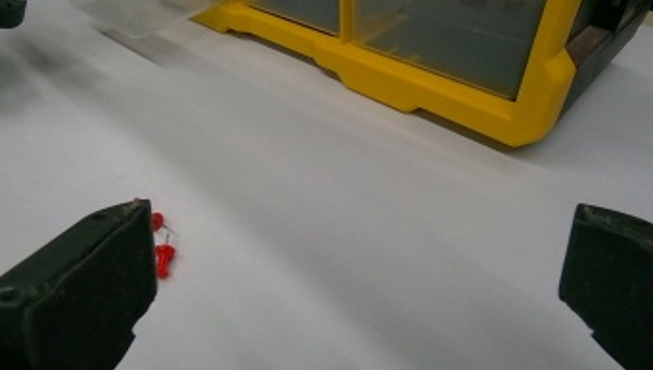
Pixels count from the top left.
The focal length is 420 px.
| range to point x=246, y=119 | 25.9cm |
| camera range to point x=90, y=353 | 6.5cm |
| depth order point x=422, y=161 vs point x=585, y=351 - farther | point x=422, y=161 |
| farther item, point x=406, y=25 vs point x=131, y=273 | point x=406, y=25 |
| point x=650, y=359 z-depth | 7.5cm |
